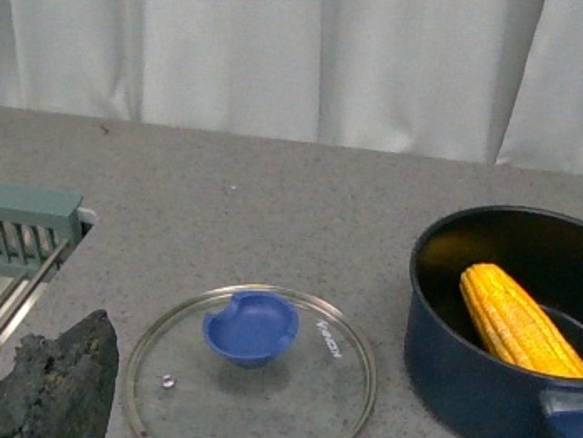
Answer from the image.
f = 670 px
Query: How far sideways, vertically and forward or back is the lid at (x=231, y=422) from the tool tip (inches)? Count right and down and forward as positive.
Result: -2.8, 10.2, 8.7
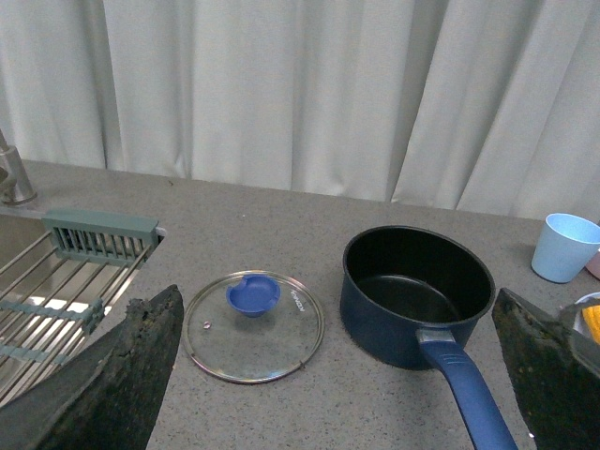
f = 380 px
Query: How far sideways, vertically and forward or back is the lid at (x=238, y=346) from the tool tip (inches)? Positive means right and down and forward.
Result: -3.1, 10.1, 8.7
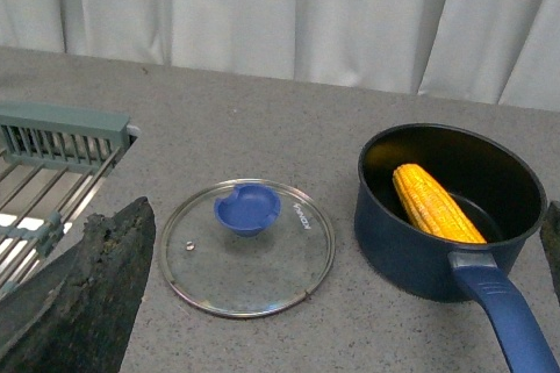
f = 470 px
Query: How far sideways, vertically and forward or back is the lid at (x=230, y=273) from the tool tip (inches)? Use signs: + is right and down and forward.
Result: -2.9, 10.2, 8.7
